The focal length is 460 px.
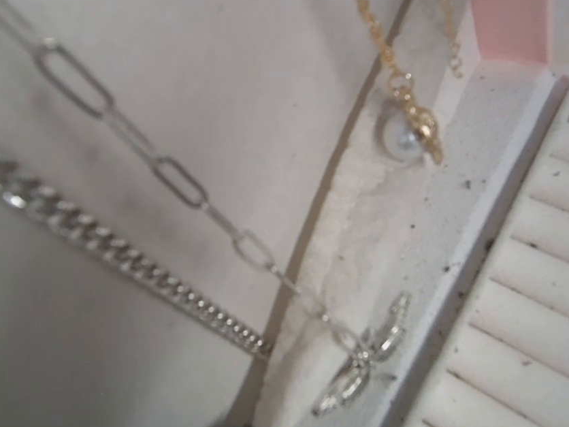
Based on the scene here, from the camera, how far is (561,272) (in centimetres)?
16.1

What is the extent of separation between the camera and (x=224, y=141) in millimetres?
79

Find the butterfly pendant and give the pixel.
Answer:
[362, 364]

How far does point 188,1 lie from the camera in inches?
2.43

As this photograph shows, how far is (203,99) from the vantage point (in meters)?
0.071

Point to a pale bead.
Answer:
[396, 135]

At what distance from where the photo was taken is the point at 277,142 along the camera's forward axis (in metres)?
0.092

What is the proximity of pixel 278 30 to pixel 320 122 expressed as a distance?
0.088 feet

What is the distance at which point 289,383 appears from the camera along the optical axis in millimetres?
104

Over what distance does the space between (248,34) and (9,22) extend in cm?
3.7

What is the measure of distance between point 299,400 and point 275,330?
1.9 cm

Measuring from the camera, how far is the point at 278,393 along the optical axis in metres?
0.102

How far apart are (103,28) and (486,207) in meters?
0.133

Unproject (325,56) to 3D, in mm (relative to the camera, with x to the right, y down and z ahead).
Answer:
(8, -30, 93)

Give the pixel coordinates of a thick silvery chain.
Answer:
(26, 203)

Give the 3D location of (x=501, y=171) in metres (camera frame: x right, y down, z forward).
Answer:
(0.069, -0.013, 0.154)

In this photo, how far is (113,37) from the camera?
0.055 metres
